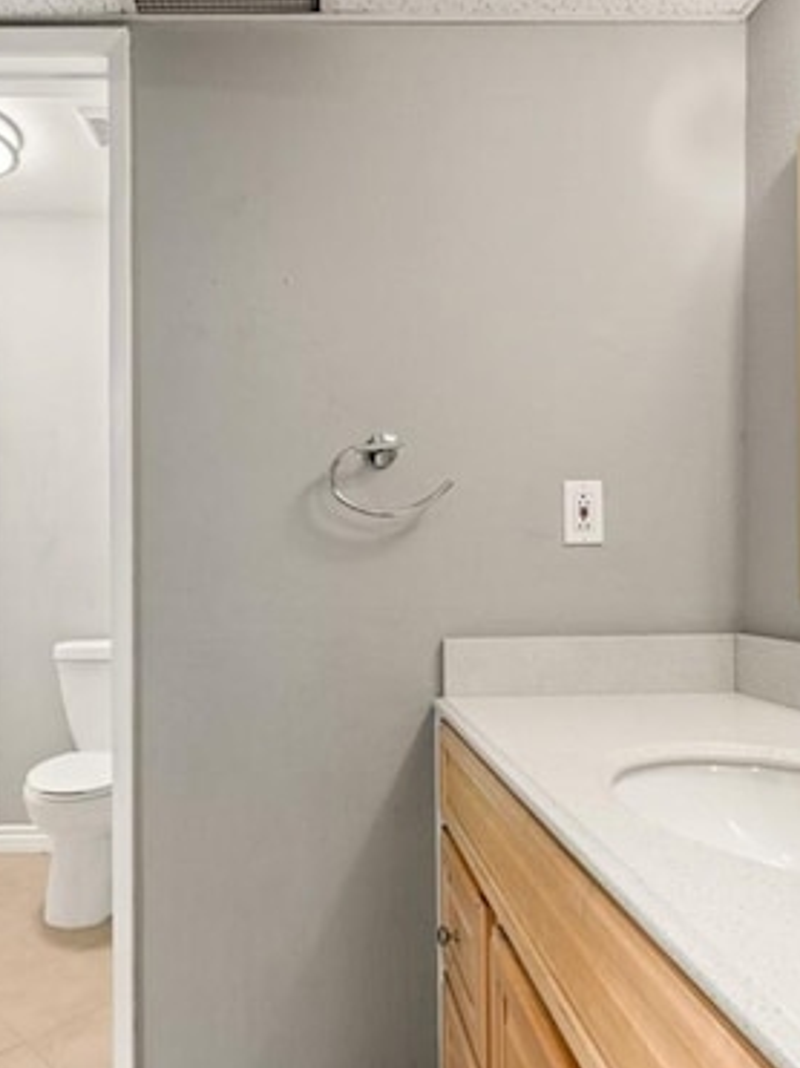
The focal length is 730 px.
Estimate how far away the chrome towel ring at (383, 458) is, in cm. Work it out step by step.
Opposite edges: (324, 481), (454, 481)
True size ≈ 23.5 cm
Apparent size = 454 - 324 = 130 px
Depth = focal length * true size / apparent size = 730 * 23.5 / 130 = 132.0 cm
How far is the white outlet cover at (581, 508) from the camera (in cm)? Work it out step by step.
Opposite edges: (583, 479), (583, 546)
True size ≈ 12.2 cm
Apparent size = 546 - 479 = 67 px
Depth = focal length * true size / apparent size = 730 * 12.2 / 67 = 132.9 cm
